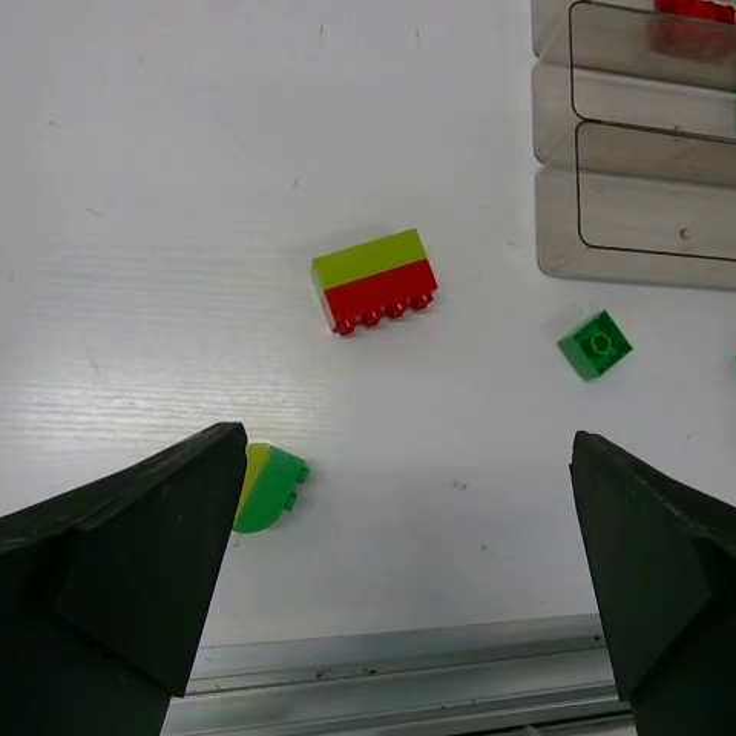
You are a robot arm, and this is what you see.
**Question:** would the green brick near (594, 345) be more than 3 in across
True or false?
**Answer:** False

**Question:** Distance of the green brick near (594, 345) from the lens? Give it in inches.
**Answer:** 15

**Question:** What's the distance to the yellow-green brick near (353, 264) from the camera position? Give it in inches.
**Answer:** 13

